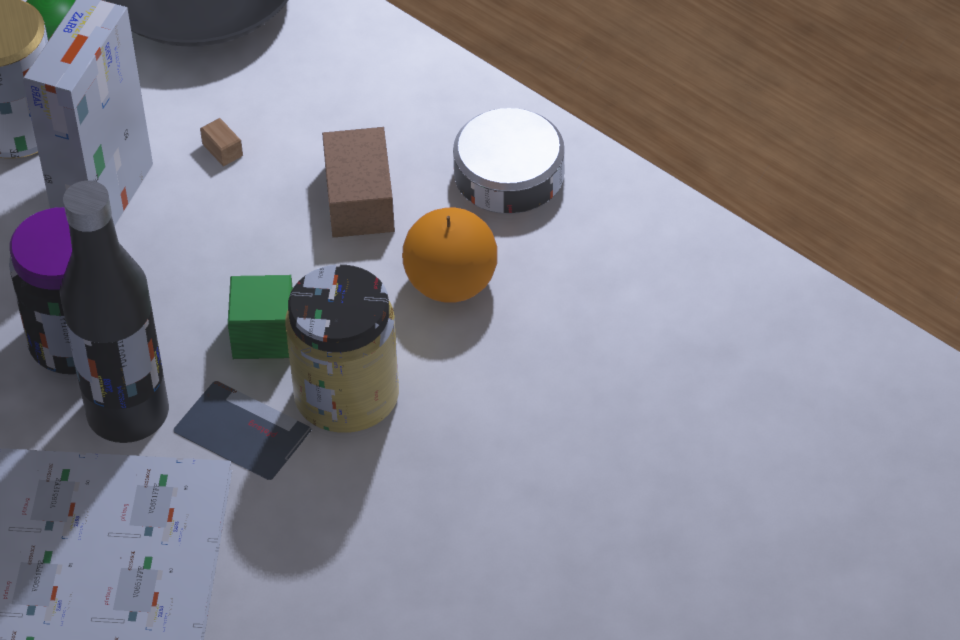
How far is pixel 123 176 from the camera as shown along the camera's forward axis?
2.097 metres

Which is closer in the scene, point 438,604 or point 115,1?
point 438,604

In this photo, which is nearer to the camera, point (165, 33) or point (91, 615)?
point (91, 615)

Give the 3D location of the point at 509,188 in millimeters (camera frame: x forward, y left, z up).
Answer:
(2083, -22, 99)

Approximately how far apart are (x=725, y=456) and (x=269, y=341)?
1.115 feet

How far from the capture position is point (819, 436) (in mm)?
1972

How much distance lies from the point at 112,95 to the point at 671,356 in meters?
0.453

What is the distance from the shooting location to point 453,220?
2.020 metres

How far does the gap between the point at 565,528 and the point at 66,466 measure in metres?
0.355

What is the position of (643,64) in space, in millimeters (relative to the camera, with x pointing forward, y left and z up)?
(3361, -198, 310)

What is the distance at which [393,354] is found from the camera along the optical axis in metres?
1.948

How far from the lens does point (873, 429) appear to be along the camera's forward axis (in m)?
1.975

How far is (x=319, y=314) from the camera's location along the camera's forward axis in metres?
1.912

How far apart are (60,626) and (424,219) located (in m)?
0.404

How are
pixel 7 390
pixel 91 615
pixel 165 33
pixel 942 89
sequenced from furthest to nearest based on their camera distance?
pixel 942 89 > pixel 165 33 > pixel 7 390 > pixel 91 615

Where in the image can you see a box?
[358, 182]

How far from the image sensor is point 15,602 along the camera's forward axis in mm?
1882

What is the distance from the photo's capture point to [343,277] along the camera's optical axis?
1.933 meters
